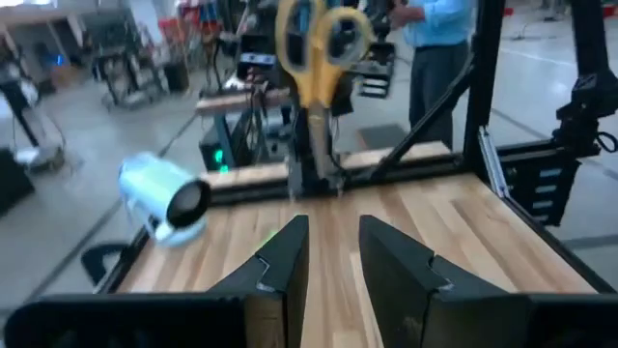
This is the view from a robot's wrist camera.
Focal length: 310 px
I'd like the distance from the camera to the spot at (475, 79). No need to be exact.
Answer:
It's 61 cm away.
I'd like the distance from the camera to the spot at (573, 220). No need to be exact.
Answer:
It's 172 cm away.
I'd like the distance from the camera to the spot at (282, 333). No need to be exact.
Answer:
It's 6 cm away.
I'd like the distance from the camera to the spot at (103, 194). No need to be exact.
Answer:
It's 284 cm away.
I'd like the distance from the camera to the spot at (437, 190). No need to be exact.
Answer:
It's 67 cm away.
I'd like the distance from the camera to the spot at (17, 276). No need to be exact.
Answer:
It's 200 cm away.
